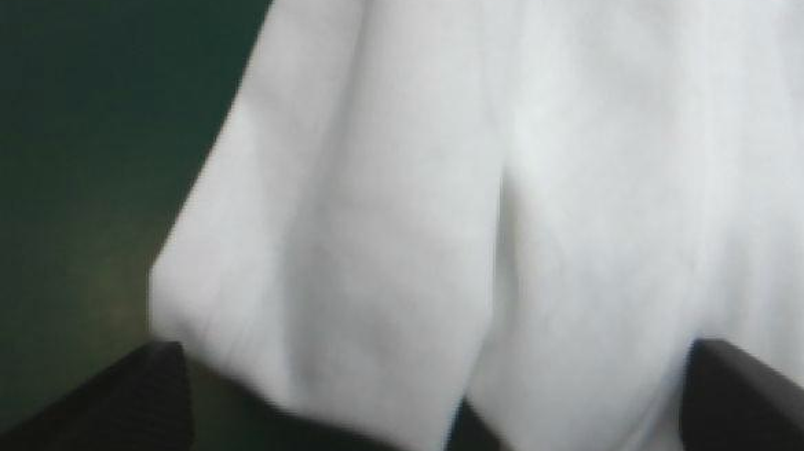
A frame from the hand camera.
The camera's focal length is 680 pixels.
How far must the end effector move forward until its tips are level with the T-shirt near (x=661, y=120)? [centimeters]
2.4 centimeters
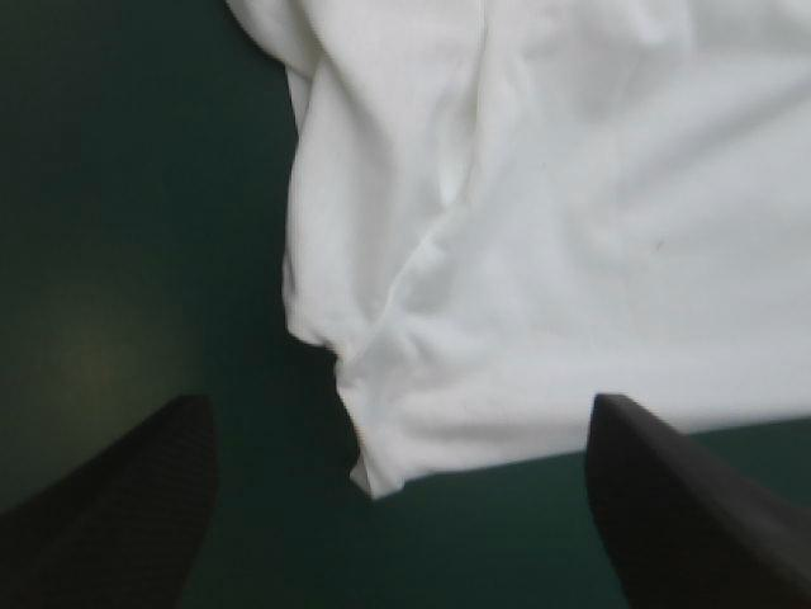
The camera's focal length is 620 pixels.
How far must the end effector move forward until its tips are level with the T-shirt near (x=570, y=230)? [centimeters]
15.3 centimeters
